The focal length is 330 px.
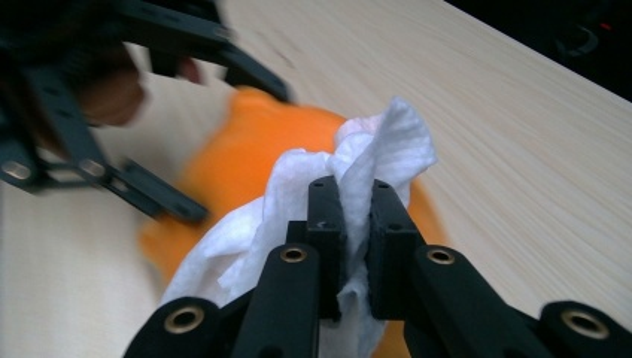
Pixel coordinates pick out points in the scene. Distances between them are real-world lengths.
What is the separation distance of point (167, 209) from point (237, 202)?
0.03 m

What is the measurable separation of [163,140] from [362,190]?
0.755 feet

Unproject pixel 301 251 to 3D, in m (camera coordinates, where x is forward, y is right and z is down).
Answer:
(0.069, -0.003, 0.015)

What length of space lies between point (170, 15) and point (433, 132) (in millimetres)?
240

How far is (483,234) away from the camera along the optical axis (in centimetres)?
23.5

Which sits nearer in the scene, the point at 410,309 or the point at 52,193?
the point at 410,309

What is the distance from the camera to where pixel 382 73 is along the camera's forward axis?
370 millimetres

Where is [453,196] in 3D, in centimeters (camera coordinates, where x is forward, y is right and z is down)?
(25.7, 11.0, 1.4)

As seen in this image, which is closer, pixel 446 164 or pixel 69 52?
pixel 69 52

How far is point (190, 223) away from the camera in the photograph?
0.12 m

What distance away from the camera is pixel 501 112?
0.34 metres

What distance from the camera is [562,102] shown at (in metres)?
0.36

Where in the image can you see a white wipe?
(373, 158)

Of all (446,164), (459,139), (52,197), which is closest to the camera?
(52,197)

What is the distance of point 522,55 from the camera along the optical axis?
435 millimetres

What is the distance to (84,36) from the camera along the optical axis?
140 millimetres

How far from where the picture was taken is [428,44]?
43.2cm

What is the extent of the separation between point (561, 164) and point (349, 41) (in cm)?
27.3
